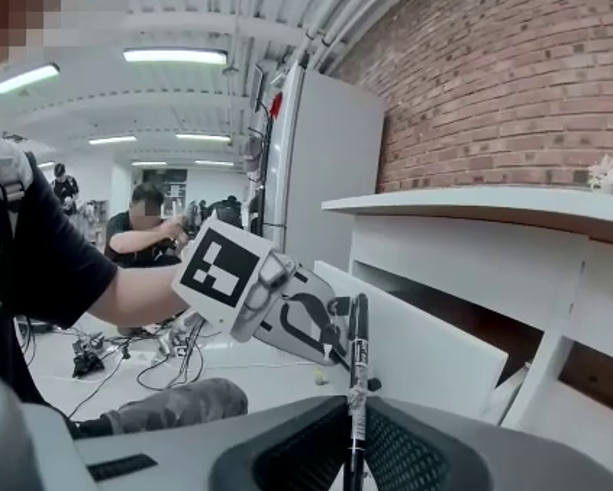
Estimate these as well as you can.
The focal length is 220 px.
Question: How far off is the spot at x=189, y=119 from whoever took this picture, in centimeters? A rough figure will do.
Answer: 458 cm.

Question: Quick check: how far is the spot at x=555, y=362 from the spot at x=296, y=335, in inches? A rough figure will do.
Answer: 10 in.

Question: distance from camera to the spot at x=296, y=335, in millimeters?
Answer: 240 mm.

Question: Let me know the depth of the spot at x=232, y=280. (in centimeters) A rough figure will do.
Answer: 20 cm.

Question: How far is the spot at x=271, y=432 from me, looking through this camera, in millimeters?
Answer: 60 mm.

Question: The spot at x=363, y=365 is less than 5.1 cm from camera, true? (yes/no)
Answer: No.

